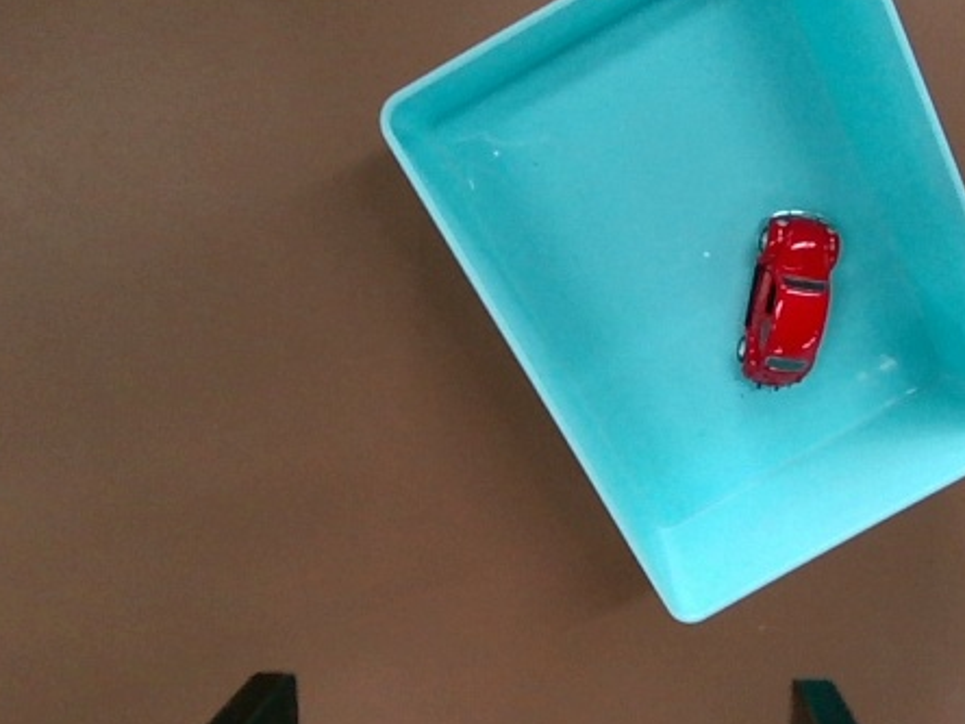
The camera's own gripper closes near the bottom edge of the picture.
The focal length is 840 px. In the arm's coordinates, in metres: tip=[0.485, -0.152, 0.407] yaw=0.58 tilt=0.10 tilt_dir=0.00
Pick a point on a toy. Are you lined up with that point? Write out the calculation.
Toy: pixel (792, 281)
Going straight down, the gripper lands at: (533, 399)
Gap right in the image ≈ 0.139 m
Gap up in the image ≈ 0.068 m
Image right, in the arm's axes = (cos(yaw), sin(yaw)) = (cos(0.58), sin(0.58)) = (0.836, 0.548)
Image up, in the arm's axes = (-sin(yaw), cos(yaw)) = (-0.548, 0.836)
Move = gap right * image right + gap up * image up = 0.139 * (0.836, 0.548) + 0.068 * (-0.548, 0.836) = (0.079, 0.133) m
Goal = tip + move = (0.485, -0.152) + (0.079, 0.133) = (0.564, -0.019) m
Distance to move = sqrt(0.079^2 + 0.133^2) = 0.155 m
Lined up (within 0.02 m)? 0.155 >= 0.02, so no
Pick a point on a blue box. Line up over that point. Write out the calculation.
Blue box: pixel (598, 159)
Going straight down, the gripper lands at: (533, 399)
Gap right in the image ≈ 0.038 m
Gap up in the image ≈ 0.133 m
Image right, in the arm's axes = (cos(yaw), sin(yaw)) = (cos(0.58), sin(0.58)) = (0.836, 0.548)
Image up, in the arm's axes = (-sin(yaw), cos(yaw)) = (-0.548, 0.836)
Move = gap right * image right + gap up * image up = 0.038 * (0.836, 0.548) + 0.133 * (-0.548, 0.836) = (-0.041, 0.132) m
Goal = tip + move = (0.485, -0.152) + (-0.041, 0.132) = (0.444, -0.020) m
Distance to move = sqrt((-0.041)^2 + 0.132^2) = 0.138 m
Already lined up (within 0.02 m)? 0.138 >= 0.02, so no
